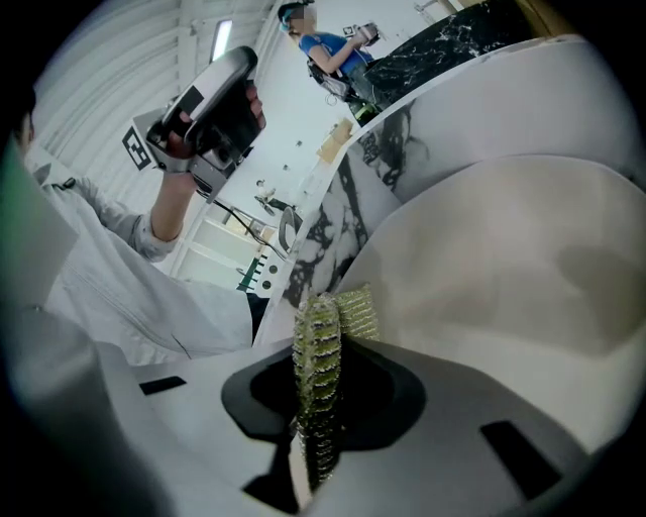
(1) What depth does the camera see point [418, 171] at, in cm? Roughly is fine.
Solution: 15 cm.
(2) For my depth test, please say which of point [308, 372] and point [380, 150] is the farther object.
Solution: Point [380, 150].
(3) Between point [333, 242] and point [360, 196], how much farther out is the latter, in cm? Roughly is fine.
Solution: 2 cm.
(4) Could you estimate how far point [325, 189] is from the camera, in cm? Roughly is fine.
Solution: 14 cm.
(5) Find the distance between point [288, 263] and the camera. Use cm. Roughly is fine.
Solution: 12 cm.
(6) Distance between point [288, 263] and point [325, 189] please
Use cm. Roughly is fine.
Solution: 8 cm.
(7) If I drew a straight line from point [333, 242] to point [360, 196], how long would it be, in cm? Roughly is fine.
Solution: 7 cm.
